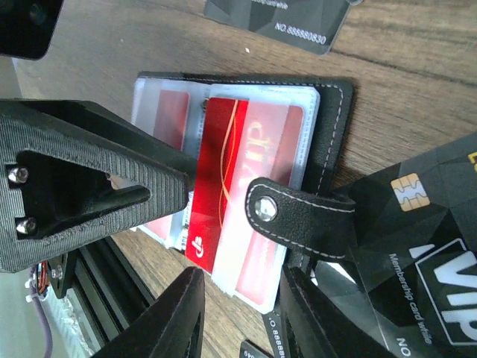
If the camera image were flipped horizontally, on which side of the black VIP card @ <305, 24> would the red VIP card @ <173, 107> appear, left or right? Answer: right
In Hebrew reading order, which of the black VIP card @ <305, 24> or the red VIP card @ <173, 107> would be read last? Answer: the red VIP card
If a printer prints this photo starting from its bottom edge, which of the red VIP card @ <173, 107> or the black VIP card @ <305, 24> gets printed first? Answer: the red VIP card
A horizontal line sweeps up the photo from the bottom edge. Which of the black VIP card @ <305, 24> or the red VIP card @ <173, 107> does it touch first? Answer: the red VIP card
